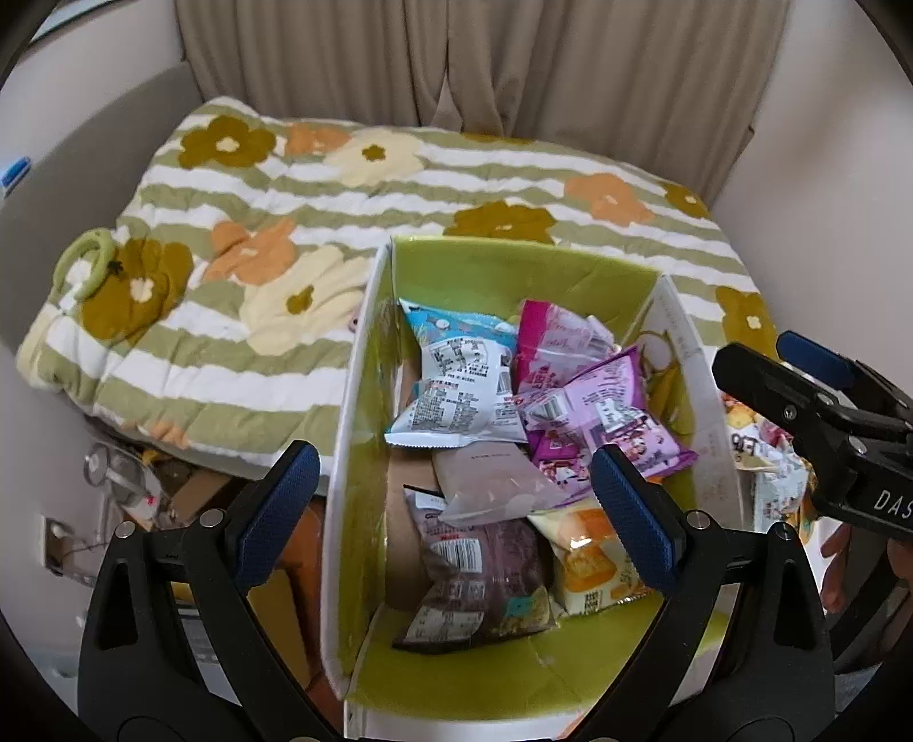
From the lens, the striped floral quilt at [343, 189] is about 784 mm away.
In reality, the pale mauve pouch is 69 mm wide.
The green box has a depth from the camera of 286 mm.
